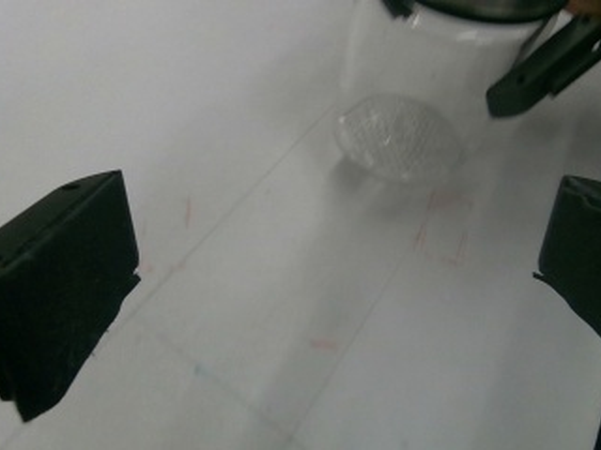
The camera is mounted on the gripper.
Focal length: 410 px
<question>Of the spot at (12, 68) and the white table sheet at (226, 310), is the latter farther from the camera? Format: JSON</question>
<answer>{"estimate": false}</answer>
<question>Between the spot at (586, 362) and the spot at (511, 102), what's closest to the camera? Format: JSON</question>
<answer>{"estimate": "spot at (511, 102)"}</answer>
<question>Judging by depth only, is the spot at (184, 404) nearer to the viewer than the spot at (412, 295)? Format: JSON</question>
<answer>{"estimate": true}</answer>
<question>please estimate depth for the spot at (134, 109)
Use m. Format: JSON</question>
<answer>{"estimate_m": 0.265}</answer>
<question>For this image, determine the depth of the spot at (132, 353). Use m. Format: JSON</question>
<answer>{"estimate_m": 0.185}</answer>
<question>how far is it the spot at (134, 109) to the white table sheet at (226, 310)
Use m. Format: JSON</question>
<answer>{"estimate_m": 0.151}</answer>
